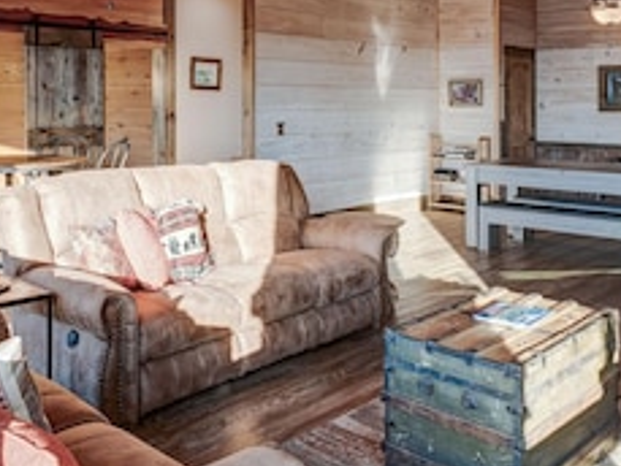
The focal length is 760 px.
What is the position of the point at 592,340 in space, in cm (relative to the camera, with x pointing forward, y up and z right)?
(304, -35, 100)

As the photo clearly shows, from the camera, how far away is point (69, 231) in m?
3.55

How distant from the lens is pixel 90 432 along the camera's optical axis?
2.12m

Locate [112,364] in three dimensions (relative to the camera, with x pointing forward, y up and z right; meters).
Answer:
(3.13, -0.51, -0.82)

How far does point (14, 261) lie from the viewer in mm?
3401

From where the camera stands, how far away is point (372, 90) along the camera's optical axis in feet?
29.5

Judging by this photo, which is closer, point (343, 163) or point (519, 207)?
point (519, 207)

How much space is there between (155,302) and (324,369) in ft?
3.31

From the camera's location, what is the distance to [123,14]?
7154mm

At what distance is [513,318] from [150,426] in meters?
1.54

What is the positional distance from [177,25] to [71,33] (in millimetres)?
1347

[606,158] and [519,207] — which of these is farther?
[606,158]

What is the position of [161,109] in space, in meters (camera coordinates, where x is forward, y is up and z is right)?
(7.77, 1.32, -1.60)

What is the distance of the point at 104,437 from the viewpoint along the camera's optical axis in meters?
2.09

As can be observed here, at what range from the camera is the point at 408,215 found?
9297 millimetres

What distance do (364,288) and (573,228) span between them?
2705 mm

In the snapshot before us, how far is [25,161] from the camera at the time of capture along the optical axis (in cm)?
639

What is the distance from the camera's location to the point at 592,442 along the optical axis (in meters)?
3.13

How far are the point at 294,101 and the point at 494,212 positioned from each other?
7.67ft

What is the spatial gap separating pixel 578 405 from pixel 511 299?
1.76 feet
